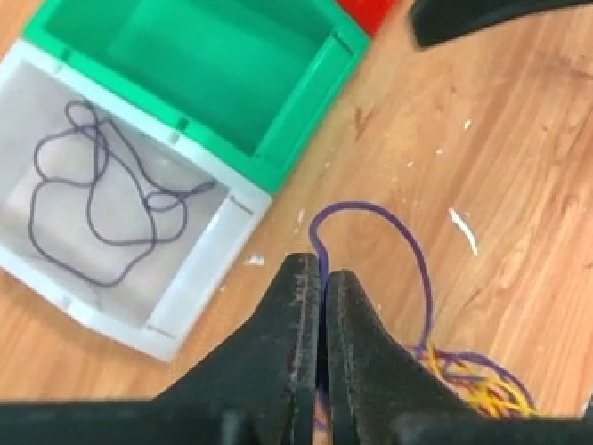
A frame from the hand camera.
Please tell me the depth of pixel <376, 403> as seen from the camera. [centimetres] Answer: 8.2 cm
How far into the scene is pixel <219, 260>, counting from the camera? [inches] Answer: 18.9 in
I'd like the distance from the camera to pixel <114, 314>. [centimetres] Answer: 46.8 cm
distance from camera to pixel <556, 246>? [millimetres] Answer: 484 mm
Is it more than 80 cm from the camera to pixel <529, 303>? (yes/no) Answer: No
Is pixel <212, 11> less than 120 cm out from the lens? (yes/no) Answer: Yes
